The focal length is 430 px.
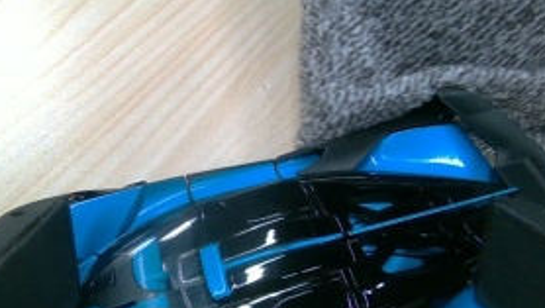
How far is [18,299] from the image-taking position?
0.197 ft

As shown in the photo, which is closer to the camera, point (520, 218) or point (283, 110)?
point (520, 218)

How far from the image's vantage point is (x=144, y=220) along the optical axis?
0.10m

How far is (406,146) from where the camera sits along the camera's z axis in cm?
11.6

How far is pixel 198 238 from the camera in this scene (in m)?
0.09

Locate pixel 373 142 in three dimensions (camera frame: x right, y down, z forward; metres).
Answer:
(0.025, -0.003, 0.109)

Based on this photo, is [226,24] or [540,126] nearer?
[540,126]

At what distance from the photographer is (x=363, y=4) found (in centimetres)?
13.4

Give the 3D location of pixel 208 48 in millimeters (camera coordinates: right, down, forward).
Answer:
(-26, -42, 171)

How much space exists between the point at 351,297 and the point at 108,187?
0.08 metres

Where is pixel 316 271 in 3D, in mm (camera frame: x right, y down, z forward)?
(9, 24, 87)

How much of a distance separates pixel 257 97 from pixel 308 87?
0.140 feet

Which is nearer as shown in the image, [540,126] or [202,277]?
[202,277]

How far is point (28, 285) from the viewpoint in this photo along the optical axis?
6.2 centimetres

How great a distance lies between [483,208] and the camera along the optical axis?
0.10 metres

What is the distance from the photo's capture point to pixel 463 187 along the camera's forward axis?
0.11 metres

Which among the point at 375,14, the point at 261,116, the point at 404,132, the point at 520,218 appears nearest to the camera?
the point at 520,218

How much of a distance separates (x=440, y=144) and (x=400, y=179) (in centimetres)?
1.7

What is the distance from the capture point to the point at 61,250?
0.07 meters

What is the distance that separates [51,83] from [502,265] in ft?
0.49

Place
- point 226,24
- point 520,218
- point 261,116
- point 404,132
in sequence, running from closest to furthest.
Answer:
point 520,218 → point 404,132 → point 261,116 → point 226,24

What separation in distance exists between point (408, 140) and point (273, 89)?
0.205ft
